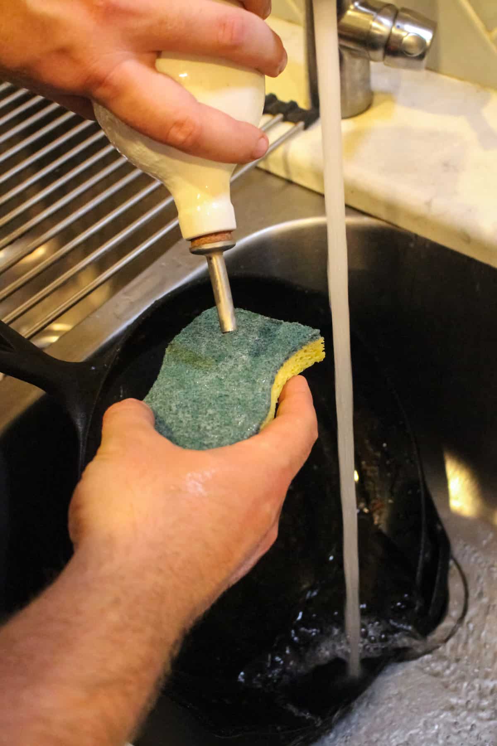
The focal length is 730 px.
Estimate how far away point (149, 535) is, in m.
0.327
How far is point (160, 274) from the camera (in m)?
0.534
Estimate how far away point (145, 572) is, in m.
0.324
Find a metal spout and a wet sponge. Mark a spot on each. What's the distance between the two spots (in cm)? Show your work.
Metal spout: pixel (218, 274), depth ≈ 37.7 cm
Wet sponge: pixel (228, 376), depth ≈ 39.8 cm
Offset across the image ≈ 5.3 cm
Depth offset = 39.8 - 37.7 = 2.1 cm
Straight-line distance = √(offset across the image² + depth offset²) = √(5.3² + 2.1²) = 5.7 cm
